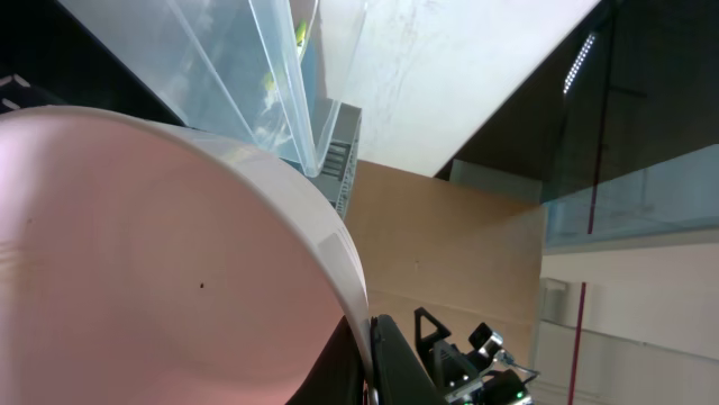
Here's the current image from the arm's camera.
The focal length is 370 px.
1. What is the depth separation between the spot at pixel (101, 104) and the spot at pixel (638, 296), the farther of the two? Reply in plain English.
Something like 147.2 centimetres.
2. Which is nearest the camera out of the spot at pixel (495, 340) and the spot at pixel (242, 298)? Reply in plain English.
The spot at pixel (242, 298) is nearer the lens.
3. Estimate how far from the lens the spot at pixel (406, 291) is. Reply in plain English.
Depth: 116.8 centimetres.
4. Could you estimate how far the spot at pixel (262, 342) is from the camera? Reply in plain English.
Looks like 13.6 centimetres.
